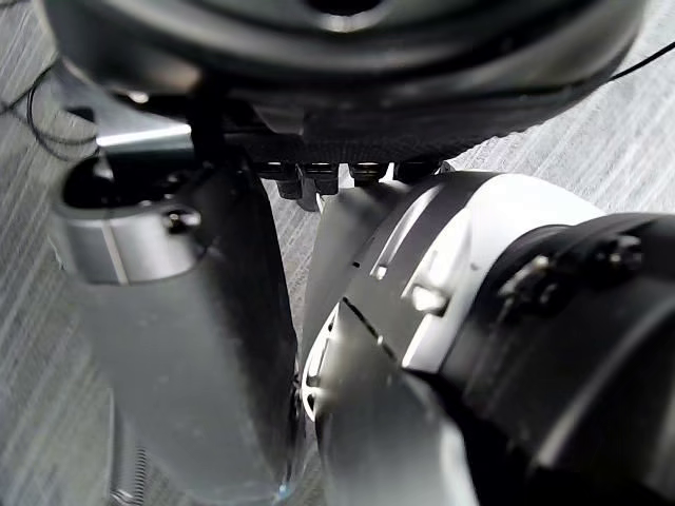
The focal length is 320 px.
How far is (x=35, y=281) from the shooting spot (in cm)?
59.0

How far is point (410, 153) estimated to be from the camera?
0.277 feet

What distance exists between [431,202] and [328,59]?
0.040 meters

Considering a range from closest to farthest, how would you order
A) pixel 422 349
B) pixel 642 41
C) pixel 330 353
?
pixel 422 349
pixel 330 353
pixel 642 41

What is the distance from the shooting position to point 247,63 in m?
0.044

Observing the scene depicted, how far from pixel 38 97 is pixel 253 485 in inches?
30.06

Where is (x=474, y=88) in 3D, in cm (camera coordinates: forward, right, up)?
(4.8, 2.0, 2.6)

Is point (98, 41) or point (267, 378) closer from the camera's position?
point (98, 41)

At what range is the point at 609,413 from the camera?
0.045 m

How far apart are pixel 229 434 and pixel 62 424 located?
0.846 metres

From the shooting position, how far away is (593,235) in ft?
0.198

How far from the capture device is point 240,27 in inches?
1.59

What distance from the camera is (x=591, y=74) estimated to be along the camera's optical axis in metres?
0.051

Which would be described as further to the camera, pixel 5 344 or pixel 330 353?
pixel 5 344

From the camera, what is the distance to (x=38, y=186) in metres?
0.563

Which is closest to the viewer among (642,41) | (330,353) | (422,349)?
(422,349)

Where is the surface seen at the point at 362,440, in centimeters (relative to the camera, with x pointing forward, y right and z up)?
(6.3, 0.3, -3.6)

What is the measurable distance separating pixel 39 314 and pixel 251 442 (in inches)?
30.52

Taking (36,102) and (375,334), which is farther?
(36,102)

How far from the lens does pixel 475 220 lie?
0.219 feet

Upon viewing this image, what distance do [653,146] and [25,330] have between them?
1.213 meters

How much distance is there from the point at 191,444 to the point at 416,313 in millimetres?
52

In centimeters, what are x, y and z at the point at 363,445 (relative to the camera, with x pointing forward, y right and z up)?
(6.2, 0.4, -3.7)
